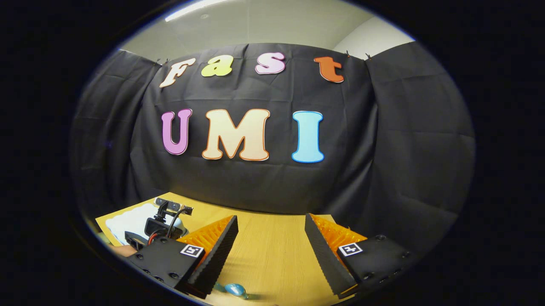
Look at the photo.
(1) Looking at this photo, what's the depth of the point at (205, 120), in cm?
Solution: 69.3cm
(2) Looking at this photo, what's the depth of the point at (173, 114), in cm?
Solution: 68.1cm
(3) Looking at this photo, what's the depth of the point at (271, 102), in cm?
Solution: 71.7cm
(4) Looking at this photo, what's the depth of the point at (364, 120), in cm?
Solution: 68.5cm
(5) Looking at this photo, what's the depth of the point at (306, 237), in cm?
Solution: 52.3cm
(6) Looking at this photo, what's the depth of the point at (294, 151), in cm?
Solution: 70.4cm
